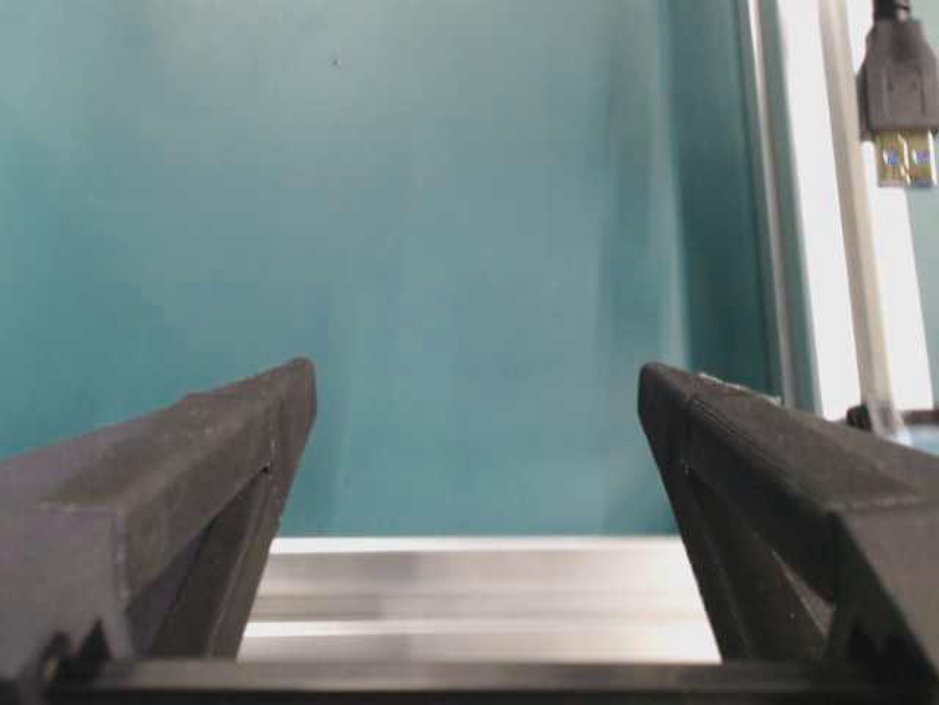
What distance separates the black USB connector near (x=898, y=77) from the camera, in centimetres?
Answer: 22.8 cm
